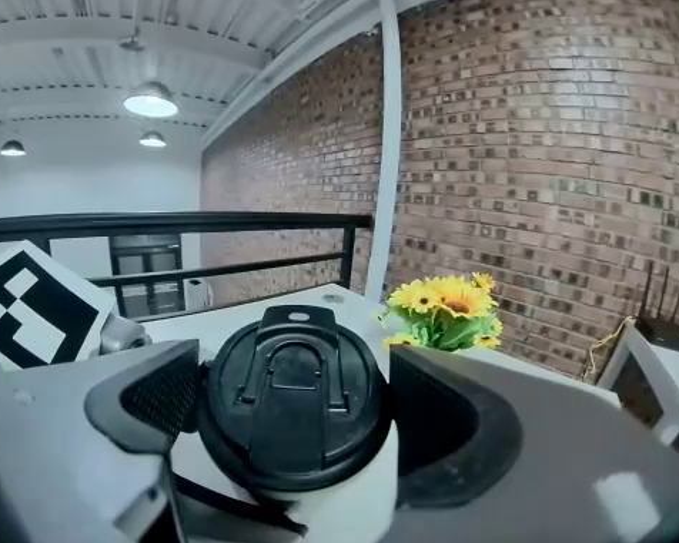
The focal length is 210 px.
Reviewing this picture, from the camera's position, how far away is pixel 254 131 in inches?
82.91

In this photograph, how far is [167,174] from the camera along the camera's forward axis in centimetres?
333.2

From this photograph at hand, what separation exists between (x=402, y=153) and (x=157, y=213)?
47.38 inches

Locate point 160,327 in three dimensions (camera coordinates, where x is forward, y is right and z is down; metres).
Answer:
(0.350, -0.362, 0.129)

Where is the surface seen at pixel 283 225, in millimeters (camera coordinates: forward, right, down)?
(892, -242, -197)

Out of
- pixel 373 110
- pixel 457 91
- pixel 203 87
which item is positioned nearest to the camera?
pixel 457 91

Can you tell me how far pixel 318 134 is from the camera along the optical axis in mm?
1461

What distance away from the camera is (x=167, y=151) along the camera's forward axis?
315.0 centimetres

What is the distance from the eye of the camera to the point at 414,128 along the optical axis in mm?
1011

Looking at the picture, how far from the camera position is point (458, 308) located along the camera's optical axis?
29.8 cm

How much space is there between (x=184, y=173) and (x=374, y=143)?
14.922 ft

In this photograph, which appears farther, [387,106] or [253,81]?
[253,81]

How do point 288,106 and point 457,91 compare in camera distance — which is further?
point 288,106

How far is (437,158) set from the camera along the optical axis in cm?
98.0

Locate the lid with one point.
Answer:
[290, 374]

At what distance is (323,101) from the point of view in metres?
1.356

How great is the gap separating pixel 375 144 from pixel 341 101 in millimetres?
471

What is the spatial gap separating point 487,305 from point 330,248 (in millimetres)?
1330
